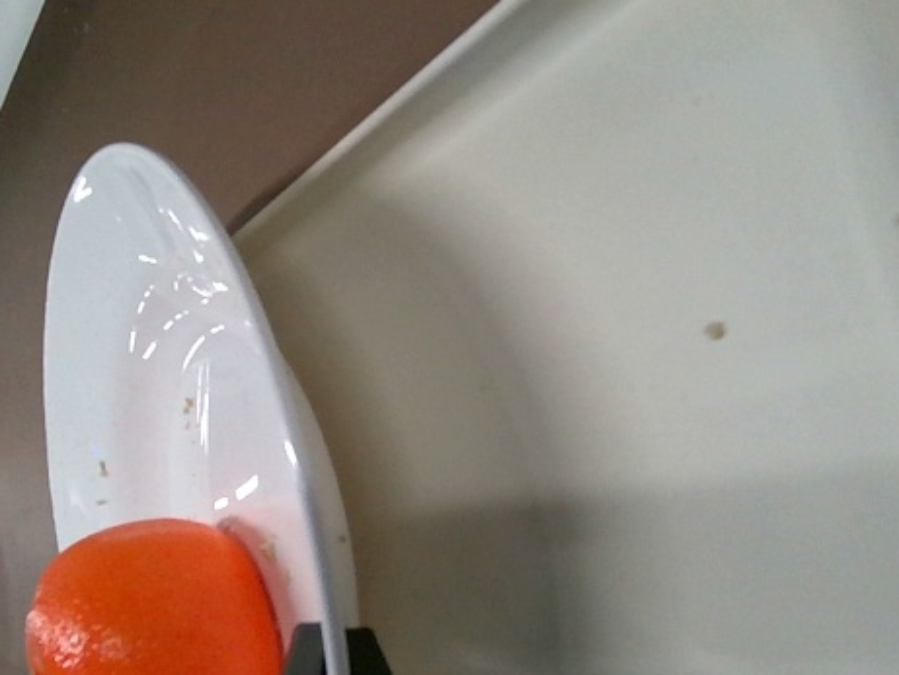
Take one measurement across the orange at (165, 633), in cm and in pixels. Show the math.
Real size ≈ 6.2 cm
Opposite edges: (30, 665), (273, 608)
Apparent size = √((273 − 30)² + (665 − 608)²) = 250 px
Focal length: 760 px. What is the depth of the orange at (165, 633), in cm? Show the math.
Distance = focal length × real size / apparent size = 760 × 6.2 / 250 = 18.8 cm
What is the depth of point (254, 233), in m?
0.223
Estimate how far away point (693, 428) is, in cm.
12.5
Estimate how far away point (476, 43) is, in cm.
15.1
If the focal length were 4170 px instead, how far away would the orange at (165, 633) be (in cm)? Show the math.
Distance = focal length × real size / apparent size = 4170 × 6.2 / 250 = 103.4 cm
